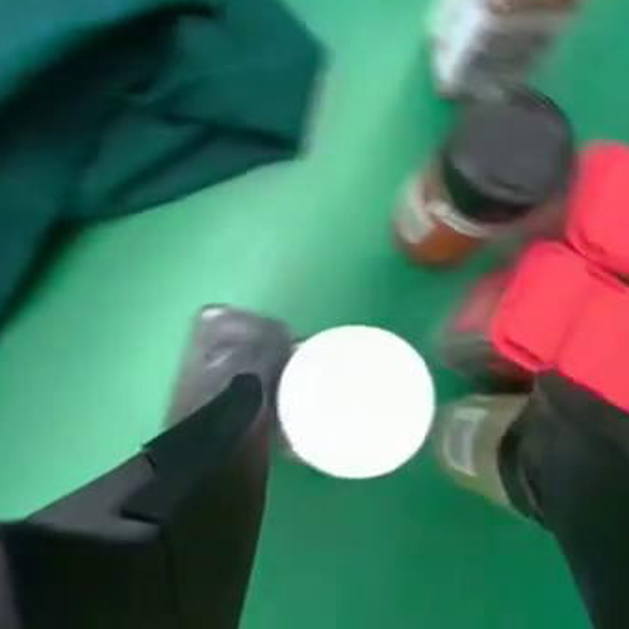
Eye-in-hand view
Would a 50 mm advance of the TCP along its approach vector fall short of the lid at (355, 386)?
yes
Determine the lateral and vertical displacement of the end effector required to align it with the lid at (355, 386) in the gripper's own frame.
6 mm to the left / 32 mm down
